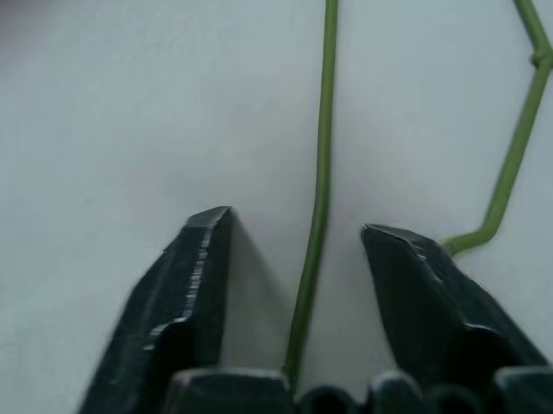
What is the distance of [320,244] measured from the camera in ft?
0.333

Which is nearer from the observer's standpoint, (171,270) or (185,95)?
(171,270)

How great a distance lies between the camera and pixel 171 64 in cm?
12.0

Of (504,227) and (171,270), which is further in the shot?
(504,227)

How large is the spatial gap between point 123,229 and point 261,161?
0.149 ft

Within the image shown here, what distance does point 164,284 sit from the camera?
0.208ft

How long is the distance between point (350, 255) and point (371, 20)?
8.4cm

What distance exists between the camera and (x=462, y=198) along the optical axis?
0.349 ft

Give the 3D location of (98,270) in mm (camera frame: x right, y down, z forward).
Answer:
(-50, 18, 98)

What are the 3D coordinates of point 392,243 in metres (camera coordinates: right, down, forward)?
(0.028, 0.009, 0.084)

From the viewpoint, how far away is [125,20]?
13.2 cm

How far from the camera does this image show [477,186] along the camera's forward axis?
0.108m

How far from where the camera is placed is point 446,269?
6.9 cm

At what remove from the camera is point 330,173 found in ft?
0.352

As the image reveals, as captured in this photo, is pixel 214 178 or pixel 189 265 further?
pixel 214 178

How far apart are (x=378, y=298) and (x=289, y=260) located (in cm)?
2.6

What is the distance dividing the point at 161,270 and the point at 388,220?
0.215 ft

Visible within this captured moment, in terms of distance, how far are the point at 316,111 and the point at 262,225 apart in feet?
0.136

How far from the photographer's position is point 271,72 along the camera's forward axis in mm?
118

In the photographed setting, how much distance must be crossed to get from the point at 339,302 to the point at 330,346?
1.2 centimetres

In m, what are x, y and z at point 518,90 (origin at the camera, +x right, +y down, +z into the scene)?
(0.085, -0.041, 0.122)
